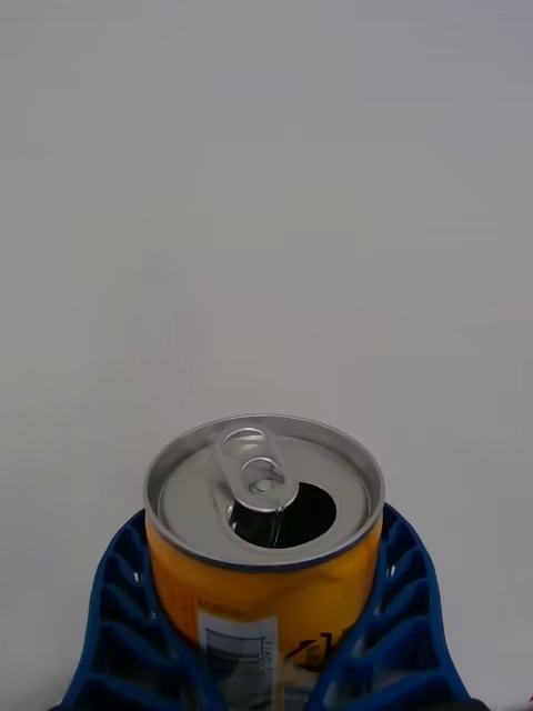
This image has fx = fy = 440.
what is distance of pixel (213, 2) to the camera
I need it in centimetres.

15.8

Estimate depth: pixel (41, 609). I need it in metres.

0.220

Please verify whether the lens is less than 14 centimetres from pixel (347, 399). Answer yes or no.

No

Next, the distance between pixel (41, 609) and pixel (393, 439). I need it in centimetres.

20.2

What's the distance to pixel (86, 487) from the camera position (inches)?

7.7

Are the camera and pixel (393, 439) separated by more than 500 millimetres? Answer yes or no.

No

